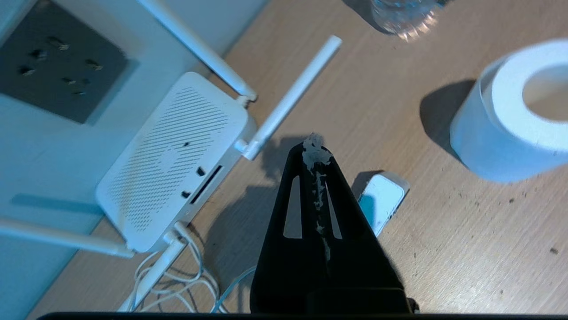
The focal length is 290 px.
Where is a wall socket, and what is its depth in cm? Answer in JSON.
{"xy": [62, 63], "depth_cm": 24.7}
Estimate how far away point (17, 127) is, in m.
0.26
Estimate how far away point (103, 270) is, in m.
0.37
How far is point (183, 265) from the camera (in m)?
0.34
